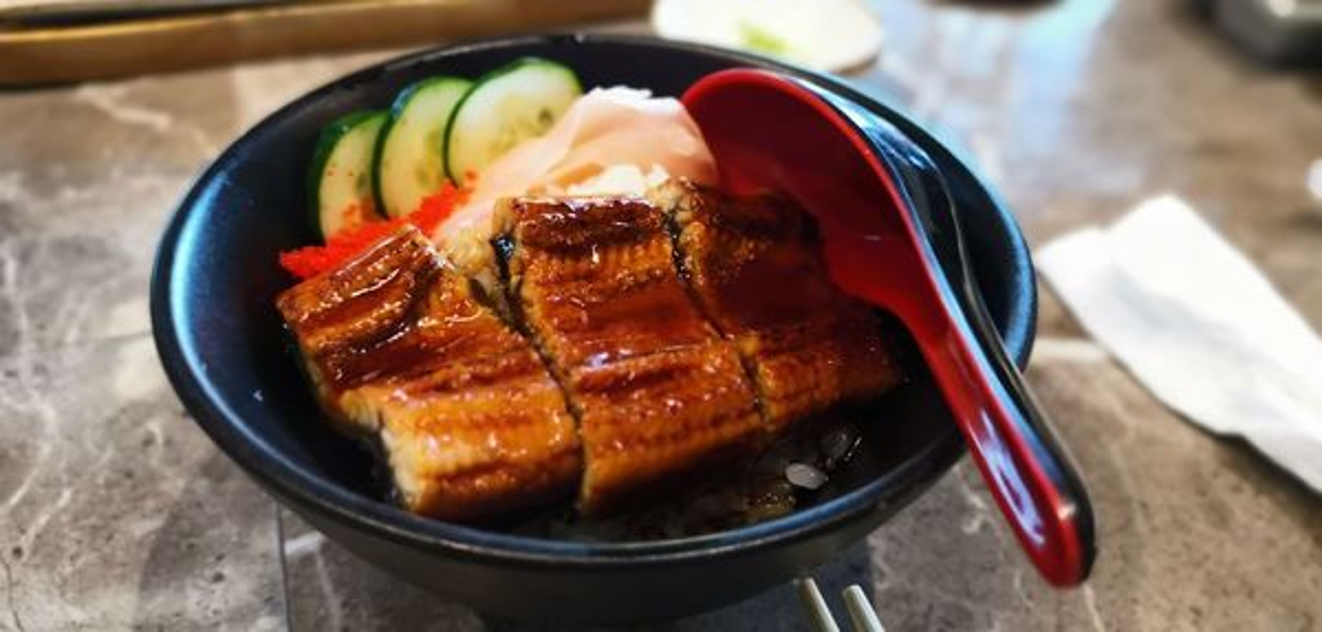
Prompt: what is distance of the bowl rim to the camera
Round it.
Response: About 10 inches.

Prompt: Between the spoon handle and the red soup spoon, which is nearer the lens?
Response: The spoon handle.

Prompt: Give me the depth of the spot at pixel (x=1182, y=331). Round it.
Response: About 17 inches.

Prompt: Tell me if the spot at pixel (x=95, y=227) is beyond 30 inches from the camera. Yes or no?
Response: No.

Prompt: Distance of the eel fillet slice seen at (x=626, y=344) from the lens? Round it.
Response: About 12 inches.

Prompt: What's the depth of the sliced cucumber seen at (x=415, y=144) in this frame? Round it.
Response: About 15 inches.

